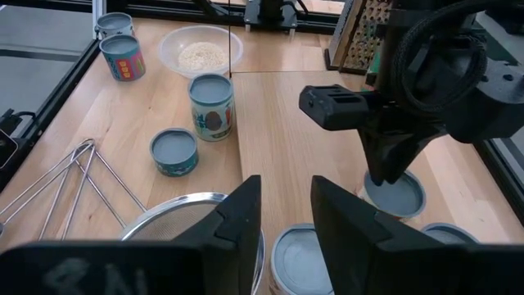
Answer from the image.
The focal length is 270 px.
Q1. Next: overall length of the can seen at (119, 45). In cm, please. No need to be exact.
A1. I make the can seen at (119, 45) about 8 centimetres.

